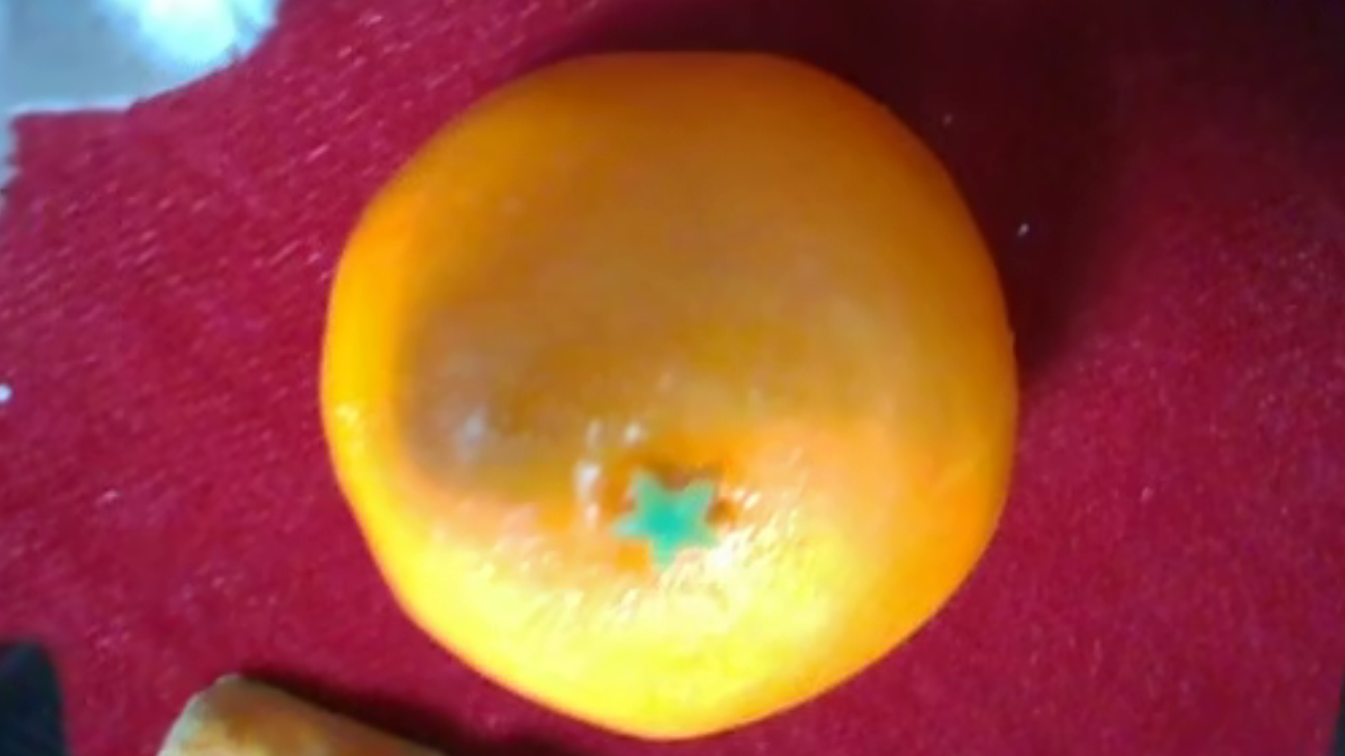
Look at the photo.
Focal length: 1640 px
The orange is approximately 7.2 centimetres in width.
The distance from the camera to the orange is 15.6 centimetres.
